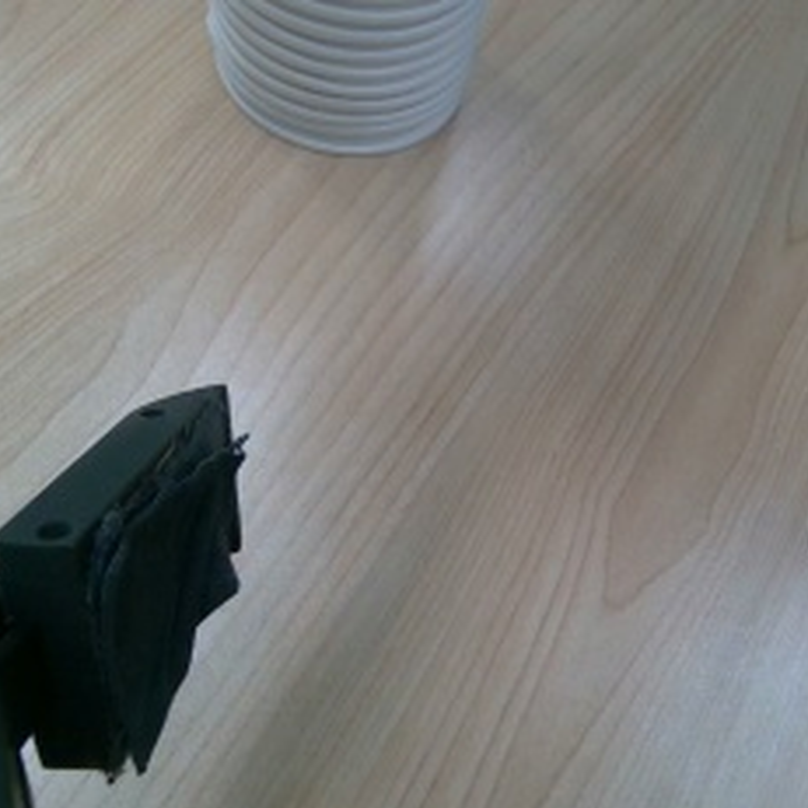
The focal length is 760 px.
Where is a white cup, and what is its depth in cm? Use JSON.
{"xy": [344, 71], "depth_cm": 18.3}
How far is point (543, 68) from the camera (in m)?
0.236
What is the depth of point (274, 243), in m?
0.193
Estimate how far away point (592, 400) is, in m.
0.192
